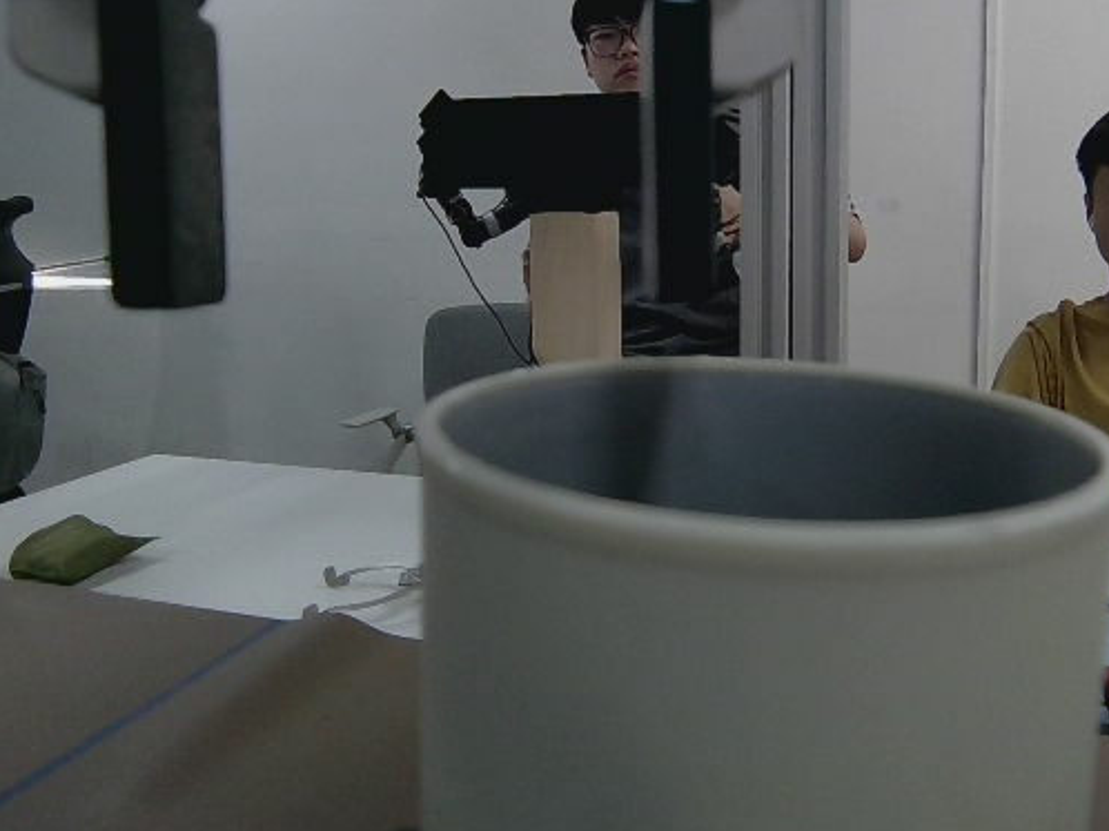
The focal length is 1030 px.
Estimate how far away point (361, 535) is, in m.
1.275
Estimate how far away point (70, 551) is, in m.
1.148
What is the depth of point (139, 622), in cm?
78.8
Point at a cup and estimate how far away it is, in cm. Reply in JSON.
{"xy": [742, 595], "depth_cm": 8.8}
